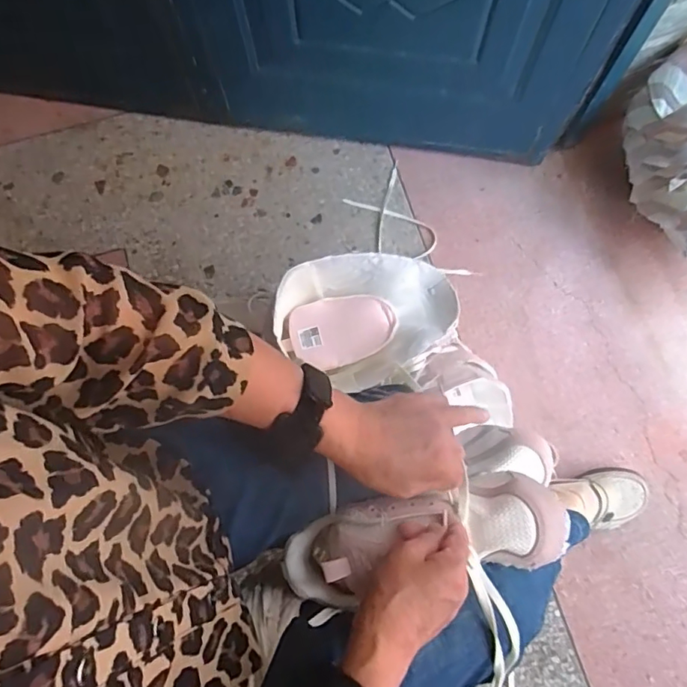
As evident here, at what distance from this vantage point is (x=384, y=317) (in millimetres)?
637

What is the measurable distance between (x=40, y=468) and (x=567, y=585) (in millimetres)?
877

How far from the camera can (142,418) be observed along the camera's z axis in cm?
35.7

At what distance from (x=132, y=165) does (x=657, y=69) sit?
1.04 meters

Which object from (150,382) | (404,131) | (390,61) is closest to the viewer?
(150,382)

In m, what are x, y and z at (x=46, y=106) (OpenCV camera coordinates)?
(-0.648, -0.517, 1.160)

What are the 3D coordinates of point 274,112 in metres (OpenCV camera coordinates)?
(-0.136, -0.454, 1.045)

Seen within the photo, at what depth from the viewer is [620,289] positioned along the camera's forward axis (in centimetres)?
104.1

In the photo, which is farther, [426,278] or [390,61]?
[390,61]

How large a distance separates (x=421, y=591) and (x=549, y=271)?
817 millimetres

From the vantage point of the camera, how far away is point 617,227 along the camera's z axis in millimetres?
1079

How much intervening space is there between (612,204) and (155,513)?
108.1cm

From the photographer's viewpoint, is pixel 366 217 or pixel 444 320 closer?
pixel 444 320

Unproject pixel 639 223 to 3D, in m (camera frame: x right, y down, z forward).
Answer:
(0.603, -0.245, 1.082)

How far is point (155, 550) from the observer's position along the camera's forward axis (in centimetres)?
35.0

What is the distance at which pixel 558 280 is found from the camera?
1.03m

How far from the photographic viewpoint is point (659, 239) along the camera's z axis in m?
1.08

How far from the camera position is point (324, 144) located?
108.1 cm

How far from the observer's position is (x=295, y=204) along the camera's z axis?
1.05 m

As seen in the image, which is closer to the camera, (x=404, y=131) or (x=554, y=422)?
(x=554, y=422)

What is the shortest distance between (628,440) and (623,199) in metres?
0.49

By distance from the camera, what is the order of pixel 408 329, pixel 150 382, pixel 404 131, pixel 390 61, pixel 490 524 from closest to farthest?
pixel 150 382 < pixel 490 524 < pixel 408 329 < pixel 390 61 < pixel 404 131

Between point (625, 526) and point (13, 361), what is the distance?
0.95 m
